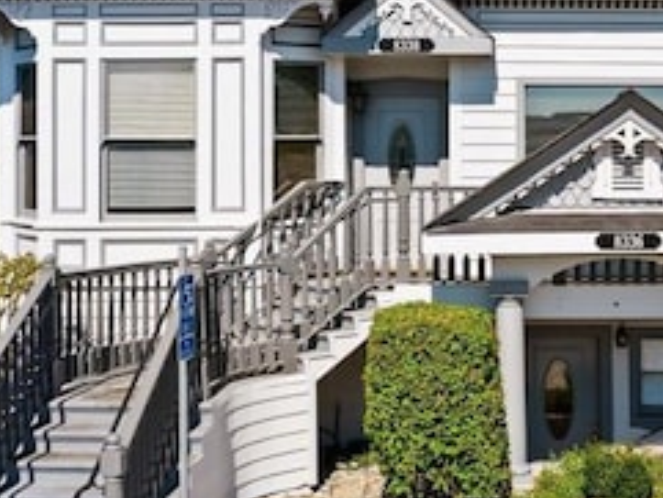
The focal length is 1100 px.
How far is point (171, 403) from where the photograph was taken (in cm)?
984

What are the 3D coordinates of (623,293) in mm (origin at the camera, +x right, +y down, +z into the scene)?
(3127, 487, 11622)

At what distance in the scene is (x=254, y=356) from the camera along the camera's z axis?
11.2 meters

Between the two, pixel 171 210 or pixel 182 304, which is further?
pixel 171 210

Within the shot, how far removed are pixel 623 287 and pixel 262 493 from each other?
13.9 ft

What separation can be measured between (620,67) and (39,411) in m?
7.27

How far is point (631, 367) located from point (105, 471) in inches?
267

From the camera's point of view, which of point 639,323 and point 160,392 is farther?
point 639,323

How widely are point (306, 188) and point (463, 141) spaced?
197 cm

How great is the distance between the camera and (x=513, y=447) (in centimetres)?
1118

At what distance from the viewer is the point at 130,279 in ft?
41.8

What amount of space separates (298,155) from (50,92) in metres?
2.87

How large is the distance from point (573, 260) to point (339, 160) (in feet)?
10.9

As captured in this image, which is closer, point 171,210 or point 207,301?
point 207,301

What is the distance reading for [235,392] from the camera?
10.9 metres

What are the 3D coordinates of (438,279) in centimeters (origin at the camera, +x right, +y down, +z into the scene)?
(118, 33, 1206)

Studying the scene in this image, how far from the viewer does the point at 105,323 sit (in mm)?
12058

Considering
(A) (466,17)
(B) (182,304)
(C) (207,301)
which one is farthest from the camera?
(A) (466,17)

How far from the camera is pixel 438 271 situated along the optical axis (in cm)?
1210

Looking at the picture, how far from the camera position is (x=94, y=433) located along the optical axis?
10.4m

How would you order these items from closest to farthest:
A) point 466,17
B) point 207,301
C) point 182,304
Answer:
point 182,304 → point 207,301 → point 466,17

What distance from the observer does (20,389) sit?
1027 centimetres

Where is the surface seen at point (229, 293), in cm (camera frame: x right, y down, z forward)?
(-96, 41, 1114)
